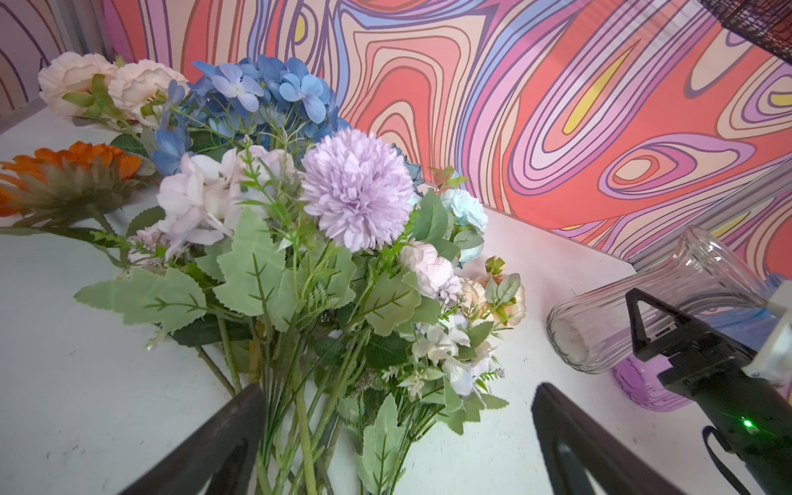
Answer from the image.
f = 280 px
Under 400 millimetres from my fingertips to the stem @ column 224, row 328? (Y/N)
Answer: Y
